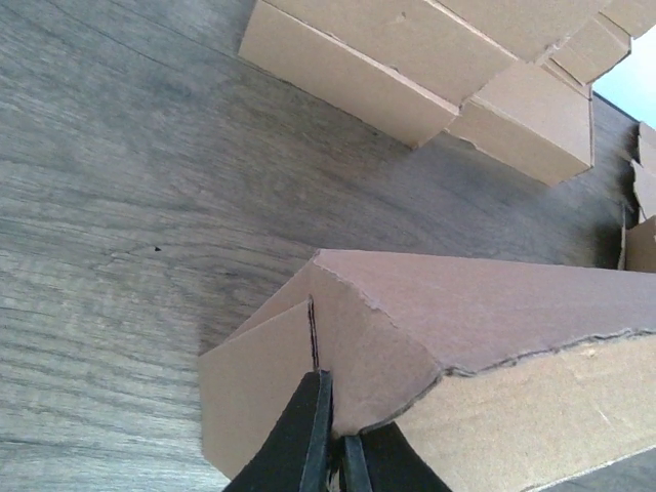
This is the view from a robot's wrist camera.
Test item: indicate whether the doubled cardboard at [413, 36] is located left or right of the gripper.
Answer:
Right
What vertical correction in the tool frame aligns the tool tip with the doubled cardboard at [413, 36] (inches)?
Answer:
3.5 inches up
The doubled cardboard at [413, 36] — depth (inches)?
Answer:
10.9 inches
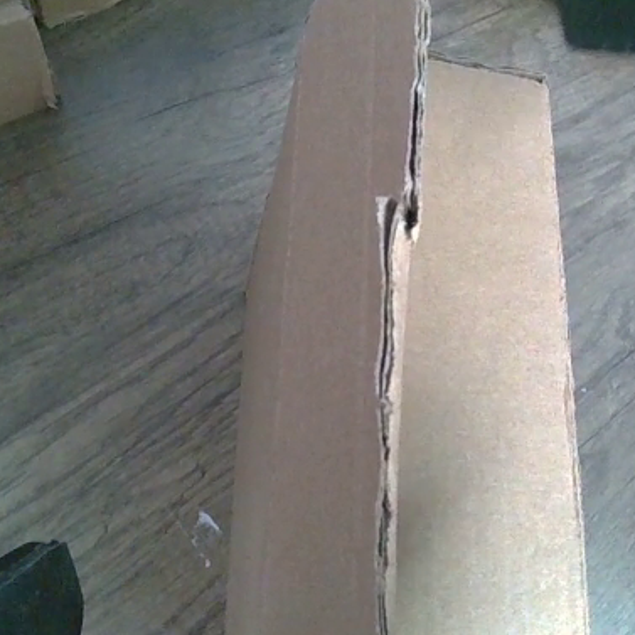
Test item: indicate whether the half-formed paper box at [443, 602] is located left or right of the gripper.
Answer:
Right
What vertical correction in the tool frame aligns the tool tip with the half-formed paper box at [443, 602] (inches)?
Answer:
1.0 inches down
The half-formed paper box at [443, 602] — depth (inches)?
Answer:
4.9 inches
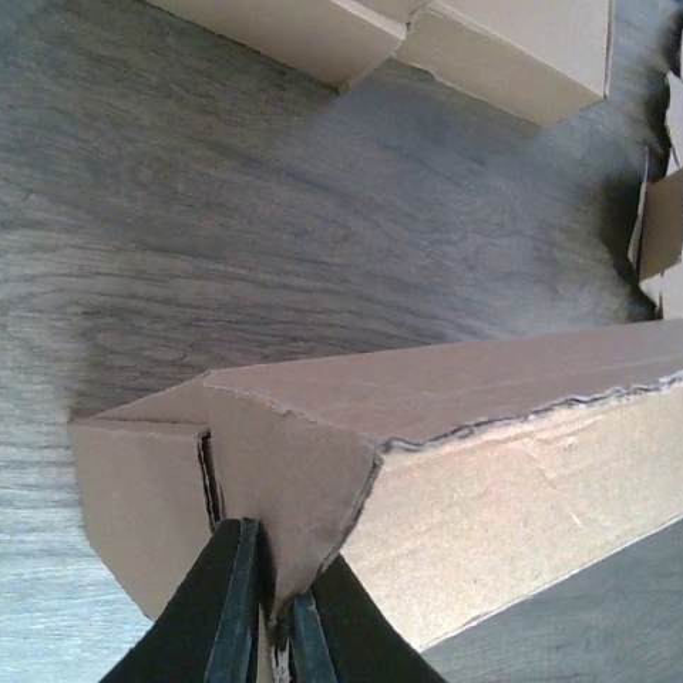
Test item: indicate whether the cardboard at [531, 57] is located left or right of the gripper.
Answer:
Right
What vertical correction in the tool frame aligns the tool tip with the cardboard at [531, 57] (inches)?
Answer:
3.6 inches up
The cardboard at [531, 57] — depth (inches)?
Answer:
14.6 inches
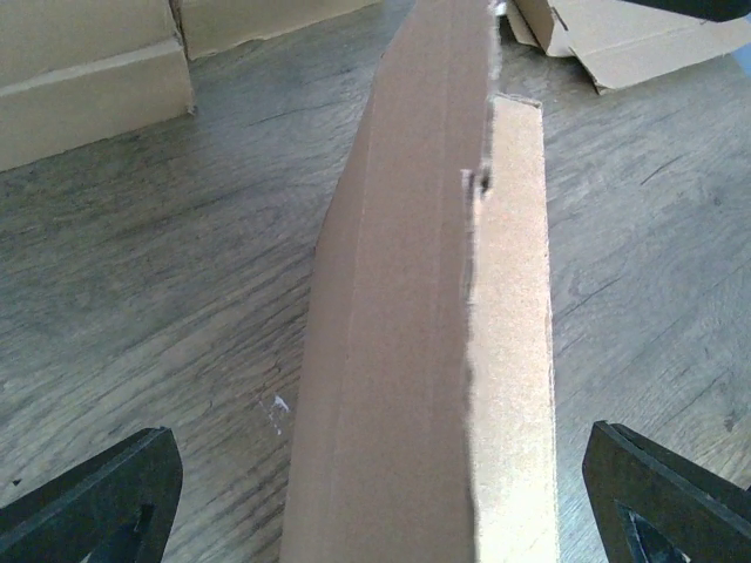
Test item: indicate whether the doubled cardboard at [215, 24] is located left or right of the gripper.
Answer:
Left
What vertical correction in the tool frame aligns the tool tip with the doubled cardboard at [215, 24] (inches)?
Answer:
4.1 inches up
The doubled cardboard at [215, 24] — depth (inches)?
Answer:
12.6 inches
